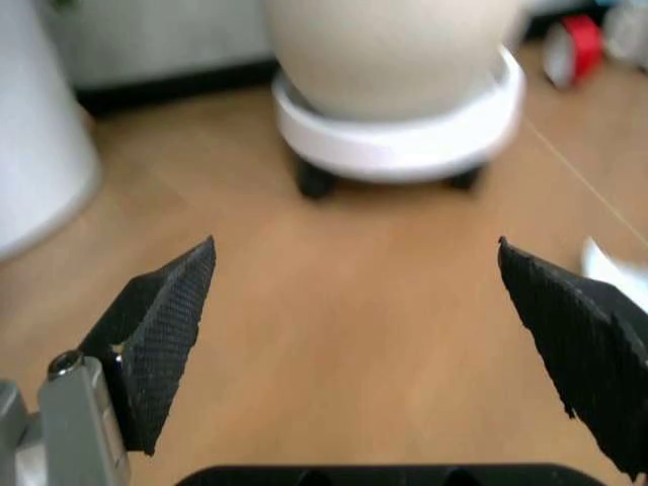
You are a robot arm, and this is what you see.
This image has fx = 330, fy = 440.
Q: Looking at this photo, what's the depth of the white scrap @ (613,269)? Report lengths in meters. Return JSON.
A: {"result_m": 0.371}
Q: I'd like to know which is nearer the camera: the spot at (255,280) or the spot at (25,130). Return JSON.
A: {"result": "spot at (255,280)"}
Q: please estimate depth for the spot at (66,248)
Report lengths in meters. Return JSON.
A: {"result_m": 0.537}
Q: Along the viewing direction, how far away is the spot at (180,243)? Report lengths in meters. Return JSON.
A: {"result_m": 0.509}
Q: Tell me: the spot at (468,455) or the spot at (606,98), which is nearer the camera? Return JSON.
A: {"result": "spot at (468,455)"}
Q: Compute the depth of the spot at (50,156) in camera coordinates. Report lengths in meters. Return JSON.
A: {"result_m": 0.561}
